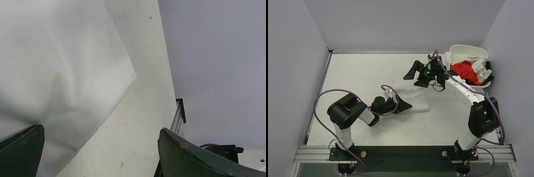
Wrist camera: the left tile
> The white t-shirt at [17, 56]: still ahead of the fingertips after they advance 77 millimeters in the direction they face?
No.
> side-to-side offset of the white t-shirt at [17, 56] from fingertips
Left 2.2 inches.
